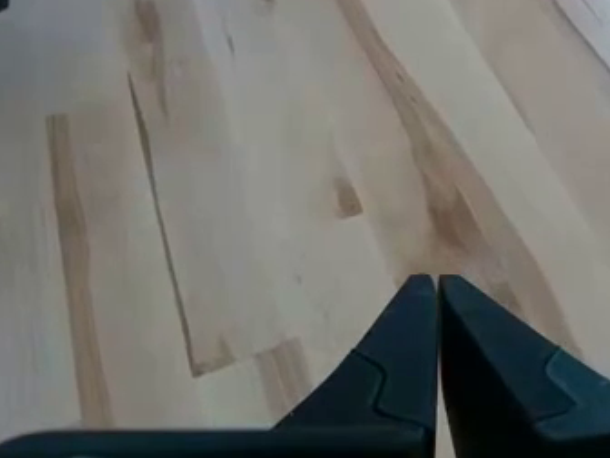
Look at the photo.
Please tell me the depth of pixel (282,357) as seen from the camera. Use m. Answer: The camera is separated from pixel (282,357) by 0.238m.
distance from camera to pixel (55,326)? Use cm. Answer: Pixel (55,326) is at a depth of 26.1cm.
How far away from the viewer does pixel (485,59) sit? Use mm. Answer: Along the camera's viewing axis, pixel (485,59) is 289mm out.
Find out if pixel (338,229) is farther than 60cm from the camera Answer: No
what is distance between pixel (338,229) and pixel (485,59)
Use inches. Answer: Between pixel (338,229) and pixel (485,59), the distance is 4.7in.
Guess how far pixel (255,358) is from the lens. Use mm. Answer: Pixel (255,358) lies at roughly 240mm from the camera.
